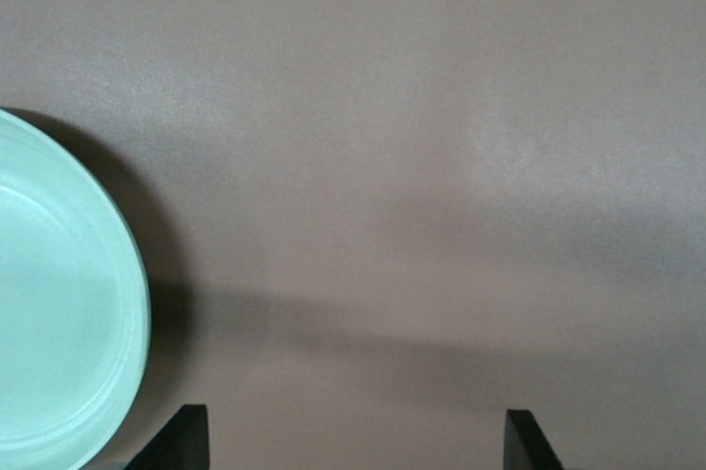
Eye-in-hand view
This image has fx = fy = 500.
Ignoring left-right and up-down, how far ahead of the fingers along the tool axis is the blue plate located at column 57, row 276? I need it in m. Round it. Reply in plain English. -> Measured along the approach axis, the fingertips are short of the blue plate located at column 57, row 276 by 0.09 meters.
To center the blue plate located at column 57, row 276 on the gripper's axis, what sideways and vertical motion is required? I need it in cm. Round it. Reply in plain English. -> Aligning the claw with the blue plate located at column 57, row 276 in the end effector's frame takes 16 centimeters to the left and 4 centimeters up.
